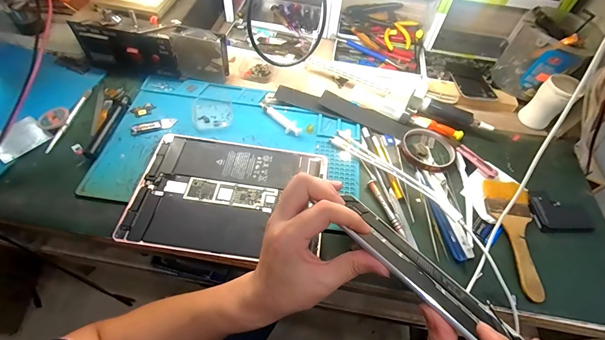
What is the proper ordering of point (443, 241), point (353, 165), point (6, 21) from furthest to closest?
point (6, 21), point (353, 165), point (443, 241)

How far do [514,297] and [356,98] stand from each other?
0.37 m

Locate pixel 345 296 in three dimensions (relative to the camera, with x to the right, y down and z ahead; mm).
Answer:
(69, 203, 483)

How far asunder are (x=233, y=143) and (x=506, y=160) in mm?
436

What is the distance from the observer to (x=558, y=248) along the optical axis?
0.41 meters

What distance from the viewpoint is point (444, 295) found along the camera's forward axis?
28.9 centimetres

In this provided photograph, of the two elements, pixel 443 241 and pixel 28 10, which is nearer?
pixel 443 241

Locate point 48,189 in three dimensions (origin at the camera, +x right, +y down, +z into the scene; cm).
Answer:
(-33.6, 2.5, 39.9)

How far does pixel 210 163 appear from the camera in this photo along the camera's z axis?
1.422 feet

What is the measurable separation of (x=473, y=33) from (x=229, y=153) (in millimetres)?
587

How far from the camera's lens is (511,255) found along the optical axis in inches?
15.42

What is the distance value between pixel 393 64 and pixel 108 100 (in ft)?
1.68

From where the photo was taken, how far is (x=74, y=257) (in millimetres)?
510

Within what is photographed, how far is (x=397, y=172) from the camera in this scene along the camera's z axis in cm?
44.4

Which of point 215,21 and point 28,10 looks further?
point 215,21

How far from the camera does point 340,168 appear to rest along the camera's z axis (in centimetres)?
45.3

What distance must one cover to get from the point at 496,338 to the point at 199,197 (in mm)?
343

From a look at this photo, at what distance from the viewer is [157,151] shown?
1.434ft

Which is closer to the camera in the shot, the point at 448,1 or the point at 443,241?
the point at 443,241

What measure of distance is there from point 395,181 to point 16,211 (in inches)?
19.58

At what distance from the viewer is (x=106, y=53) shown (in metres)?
0.50

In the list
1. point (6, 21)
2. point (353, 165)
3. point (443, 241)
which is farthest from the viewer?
point (6, 21)

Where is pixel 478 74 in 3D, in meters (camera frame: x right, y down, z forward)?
(0.344, -0.187, 0.591)
